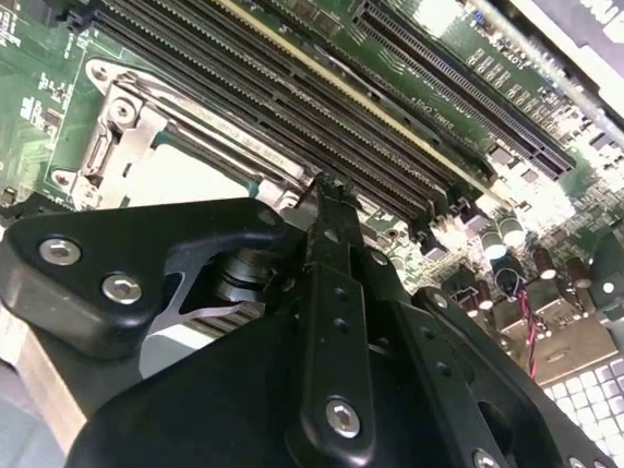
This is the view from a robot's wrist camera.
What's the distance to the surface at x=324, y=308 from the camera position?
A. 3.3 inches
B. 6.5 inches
A
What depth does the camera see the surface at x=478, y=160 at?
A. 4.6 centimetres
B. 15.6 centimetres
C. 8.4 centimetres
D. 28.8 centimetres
B
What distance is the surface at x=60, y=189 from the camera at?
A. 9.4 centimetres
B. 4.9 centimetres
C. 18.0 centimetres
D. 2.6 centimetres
C
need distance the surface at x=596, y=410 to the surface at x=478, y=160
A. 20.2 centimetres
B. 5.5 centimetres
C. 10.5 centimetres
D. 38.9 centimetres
C
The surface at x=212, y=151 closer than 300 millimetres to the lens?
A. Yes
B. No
A
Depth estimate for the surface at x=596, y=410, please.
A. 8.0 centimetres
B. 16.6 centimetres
B
